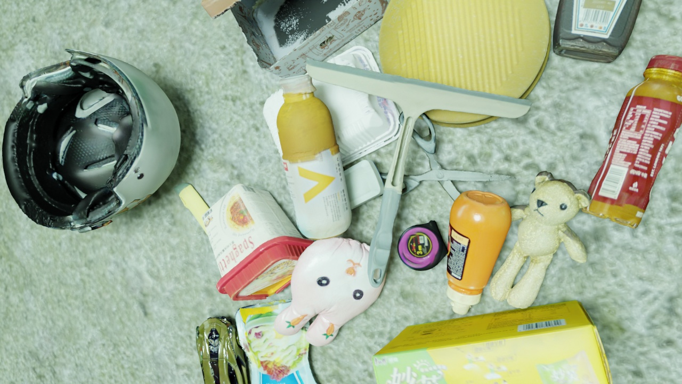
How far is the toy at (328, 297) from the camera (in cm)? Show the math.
Opposite edges: (352, 239), (313, 345)
True span ≈ 14.3 cm
Span in the image = sqrt((352 - 313)^2 + (345 - 239)^2) = 113 px
Focal length ≈ 490 px
Depth = focal length * true span / span in the image = 490 * 14.3 / 113 = 62.0 cm
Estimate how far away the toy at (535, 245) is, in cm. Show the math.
Opposite edges: (552, 174), (515, 308)
True span ≈ 15.4 cm
Span in the image = sqrt((552 - 515)^2 + (308 - 174)^2) = 139 px
Depth = focal length * true span / span in the image = 490 * 15.4 / 139 = 54.3 cm
